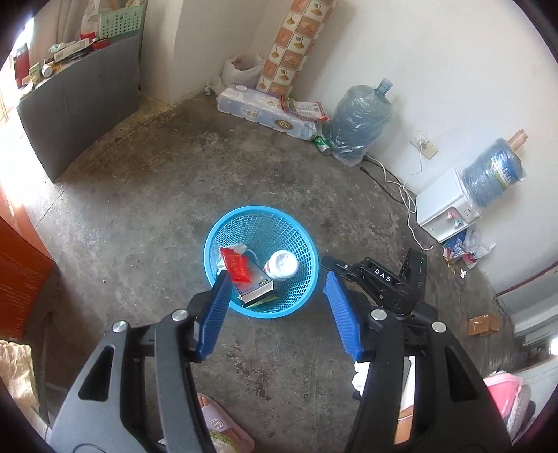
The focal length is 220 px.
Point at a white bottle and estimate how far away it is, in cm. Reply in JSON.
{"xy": [281, 266], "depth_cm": 48.1}
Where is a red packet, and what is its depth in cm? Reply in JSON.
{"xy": [238, 266], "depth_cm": 52.4}
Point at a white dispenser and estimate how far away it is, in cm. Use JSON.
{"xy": [446, 206], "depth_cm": 90.9}
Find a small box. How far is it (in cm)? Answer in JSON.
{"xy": [260, 291], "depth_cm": 46.9}
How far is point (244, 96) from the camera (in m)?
0.907
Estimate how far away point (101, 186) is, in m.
0.561
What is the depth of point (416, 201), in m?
1.183
